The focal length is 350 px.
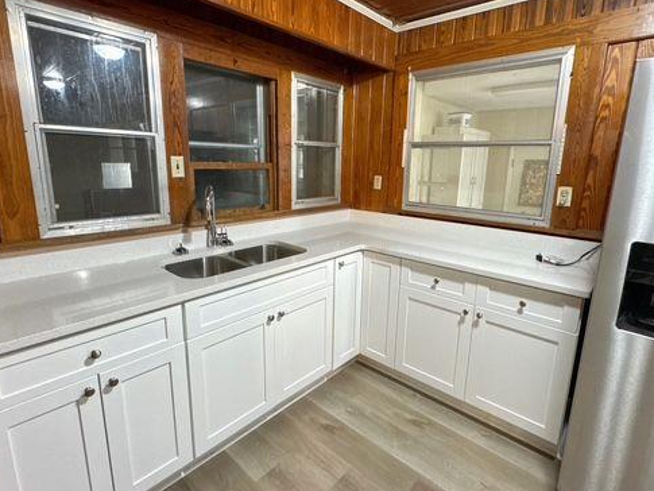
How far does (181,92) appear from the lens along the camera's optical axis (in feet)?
5.60

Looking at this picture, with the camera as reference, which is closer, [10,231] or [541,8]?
[10,231]

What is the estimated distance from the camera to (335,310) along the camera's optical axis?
7.03 ft

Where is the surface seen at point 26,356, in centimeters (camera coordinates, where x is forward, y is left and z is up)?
(107, 89, -33)

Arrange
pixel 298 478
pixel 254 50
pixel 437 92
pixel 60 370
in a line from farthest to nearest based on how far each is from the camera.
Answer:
pixel 437 92 > pixel 254 50 > pixel 298 478 > pixel 60 370

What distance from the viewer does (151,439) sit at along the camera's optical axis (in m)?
1.41

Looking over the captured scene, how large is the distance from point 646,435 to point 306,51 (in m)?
2.49

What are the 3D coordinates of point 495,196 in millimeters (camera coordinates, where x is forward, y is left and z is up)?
(2251, -1113, 328)

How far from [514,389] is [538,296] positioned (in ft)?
1.67

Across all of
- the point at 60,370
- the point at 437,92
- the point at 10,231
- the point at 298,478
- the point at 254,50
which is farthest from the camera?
the point at 437,92

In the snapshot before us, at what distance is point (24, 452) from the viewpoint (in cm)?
112

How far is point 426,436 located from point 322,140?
201cm

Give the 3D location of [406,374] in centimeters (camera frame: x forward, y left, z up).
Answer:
(220, -50, -80)

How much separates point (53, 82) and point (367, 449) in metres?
2.15

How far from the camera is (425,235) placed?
7.98ft

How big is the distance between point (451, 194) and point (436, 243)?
470 millimetres

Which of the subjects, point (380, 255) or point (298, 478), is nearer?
point (298, 478)

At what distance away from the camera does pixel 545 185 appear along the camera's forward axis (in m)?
1.94

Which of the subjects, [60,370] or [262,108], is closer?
[60,370]

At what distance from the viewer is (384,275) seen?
2181mm

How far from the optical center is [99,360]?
3.98ft

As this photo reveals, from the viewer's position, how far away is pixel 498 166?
7.44 feet

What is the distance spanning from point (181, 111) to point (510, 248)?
1985 mm
